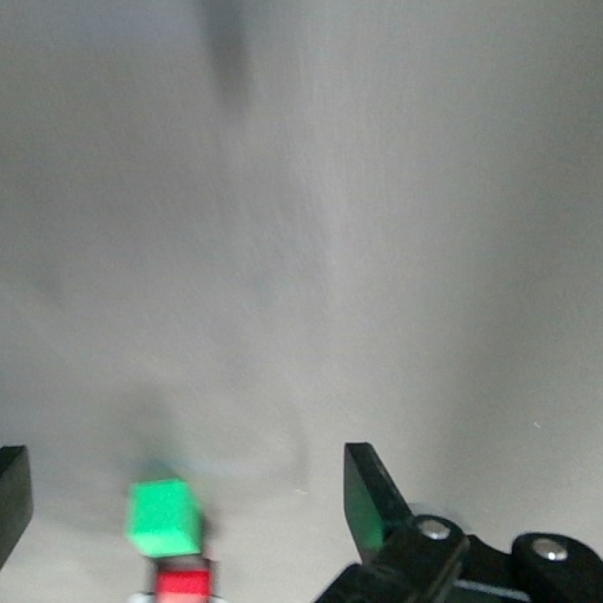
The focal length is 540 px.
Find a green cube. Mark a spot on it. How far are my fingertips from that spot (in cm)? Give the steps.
Where the fingertips would meet: pixel (189, 479), depth ≈ 16.4 cm
Green cube: pixel (165, 512), depth ≈ 34.3 cm
Forward = object depth − fingertip depth = 34.3 − 16.4 = 17.9 cm
Right of the fingertips ≈ -2.7 cm
Down from the fingertips ≈ 8.9 cm
Distance = √(forward² + right² + down²) = √(17.9² + (-2.7)² + 8.9²) = 20.2 cm
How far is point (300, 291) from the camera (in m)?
0.24
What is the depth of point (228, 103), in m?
0.18
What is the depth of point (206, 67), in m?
0.17
